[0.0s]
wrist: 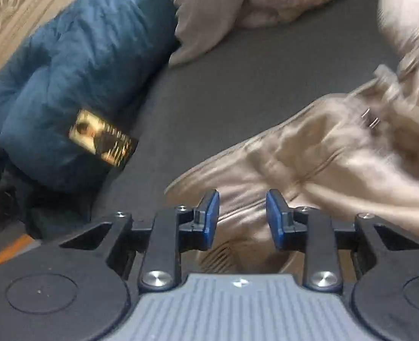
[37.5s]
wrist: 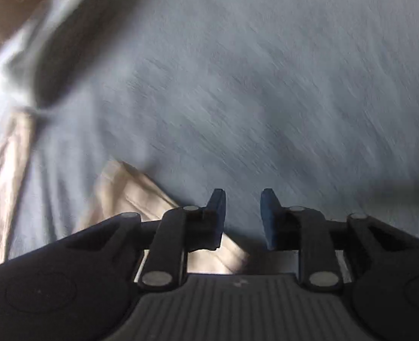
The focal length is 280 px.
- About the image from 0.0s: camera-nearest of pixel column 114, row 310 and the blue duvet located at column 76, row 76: pixel column 114, row 310
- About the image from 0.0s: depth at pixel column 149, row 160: 51.4 centimetres
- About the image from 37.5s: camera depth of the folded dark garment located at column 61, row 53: 39.0 centimetres
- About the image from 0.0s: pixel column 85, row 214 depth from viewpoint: 63.9 centimetres
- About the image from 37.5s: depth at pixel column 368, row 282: 5.0 centimetres
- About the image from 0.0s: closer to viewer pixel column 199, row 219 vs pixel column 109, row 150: pixel column 199, row 219
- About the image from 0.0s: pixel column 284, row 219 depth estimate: 10.3 centimetres
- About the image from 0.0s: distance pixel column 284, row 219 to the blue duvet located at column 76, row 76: 62.5 centimetres
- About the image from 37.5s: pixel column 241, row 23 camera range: 27.2 centimetres
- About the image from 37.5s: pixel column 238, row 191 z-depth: 20.7 centimetres
